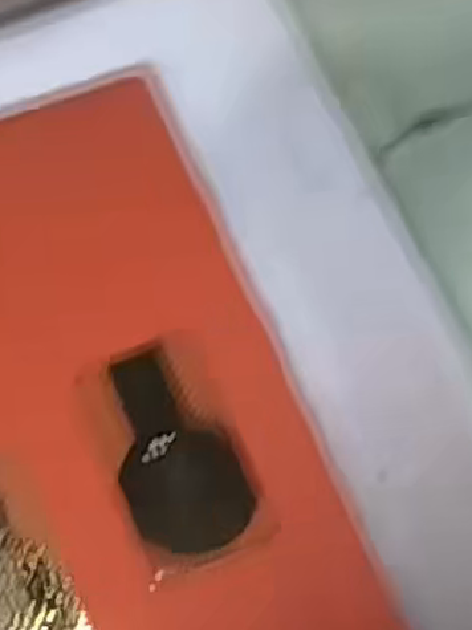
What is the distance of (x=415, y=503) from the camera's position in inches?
14.04

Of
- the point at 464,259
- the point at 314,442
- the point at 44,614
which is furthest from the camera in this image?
the point at 464,259

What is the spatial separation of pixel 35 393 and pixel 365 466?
0.131 m

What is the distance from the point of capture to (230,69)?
16.88 inches

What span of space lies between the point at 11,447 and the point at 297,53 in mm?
219

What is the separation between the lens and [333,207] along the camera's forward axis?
40.4 cm

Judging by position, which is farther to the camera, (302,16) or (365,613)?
(302,16)

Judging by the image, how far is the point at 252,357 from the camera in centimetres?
37.0

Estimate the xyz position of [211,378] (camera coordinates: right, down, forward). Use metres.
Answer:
(-0.010, 0.025, 0.362)

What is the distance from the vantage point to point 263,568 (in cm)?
33.7

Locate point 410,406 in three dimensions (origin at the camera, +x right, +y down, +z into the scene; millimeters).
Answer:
(68, 36, 371)

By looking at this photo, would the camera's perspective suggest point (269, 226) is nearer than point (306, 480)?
No

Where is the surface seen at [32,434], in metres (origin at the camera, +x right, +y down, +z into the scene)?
(-0.078, 0.046, 0.352)

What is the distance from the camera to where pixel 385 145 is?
0.422m

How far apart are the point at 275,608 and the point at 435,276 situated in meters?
0.150

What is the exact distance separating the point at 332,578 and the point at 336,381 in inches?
3.08

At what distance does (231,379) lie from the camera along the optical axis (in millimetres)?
363

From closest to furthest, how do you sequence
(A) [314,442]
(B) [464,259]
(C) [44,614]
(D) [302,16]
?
1. (C) [44,614]
2. (A) [314,442]
3. (B) [464,259]
4. (D) [302,16]

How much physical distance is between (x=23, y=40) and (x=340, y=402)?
0.217 metres

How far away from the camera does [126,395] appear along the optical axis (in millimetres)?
357

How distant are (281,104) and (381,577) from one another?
0.207 m

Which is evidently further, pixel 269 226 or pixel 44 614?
pixel 269 226

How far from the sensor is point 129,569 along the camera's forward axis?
0.330m
